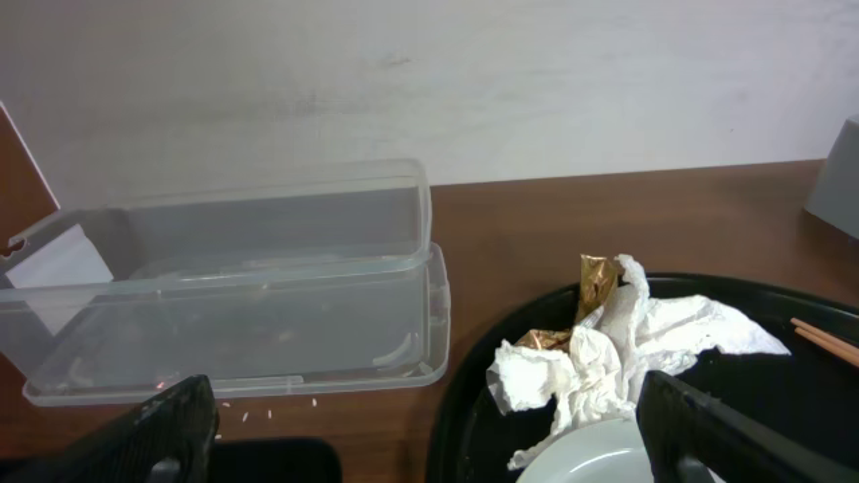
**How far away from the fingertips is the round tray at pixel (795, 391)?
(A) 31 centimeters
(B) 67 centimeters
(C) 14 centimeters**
A

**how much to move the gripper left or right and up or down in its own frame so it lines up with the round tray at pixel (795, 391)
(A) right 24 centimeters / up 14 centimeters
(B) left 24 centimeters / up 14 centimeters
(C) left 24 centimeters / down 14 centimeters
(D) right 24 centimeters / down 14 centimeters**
D

